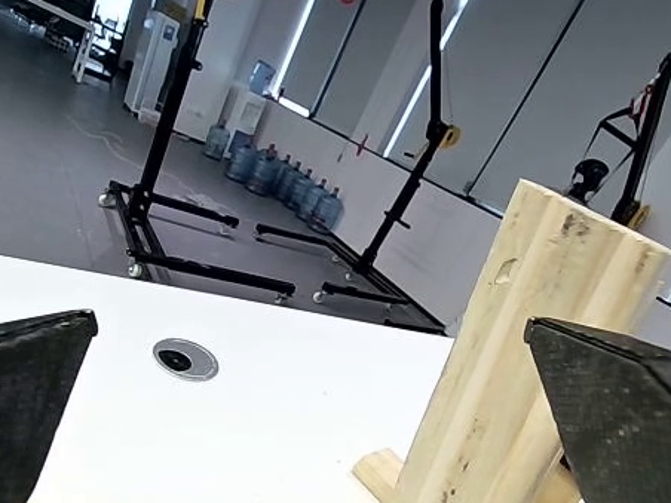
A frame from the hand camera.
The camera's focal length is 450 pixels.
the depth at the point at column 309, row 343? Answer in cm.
51.8 centimeters
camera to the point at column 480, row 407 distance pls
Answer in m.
0.129 meters
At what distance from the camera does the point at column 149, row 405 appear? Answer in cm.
31.6 centimeters
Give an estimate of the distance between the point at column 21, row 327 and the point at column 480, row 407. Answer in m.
0.115 meters
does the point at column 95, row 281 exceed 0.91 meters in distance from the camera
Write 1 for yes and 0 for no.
0
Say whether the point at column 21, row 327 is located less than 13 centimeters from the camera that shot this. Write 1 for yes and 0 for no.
1
